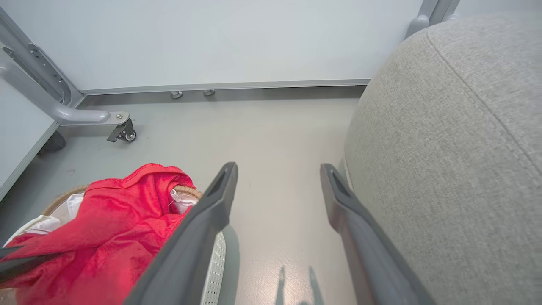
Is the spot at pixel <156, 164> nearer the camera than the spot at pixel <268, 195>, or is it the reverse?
spot at pixel <156, 164>
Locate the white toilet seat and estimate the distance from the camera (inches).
No white toilet seat in view
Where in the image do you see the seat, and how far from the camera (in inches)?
<457, 148>, 5.9 in
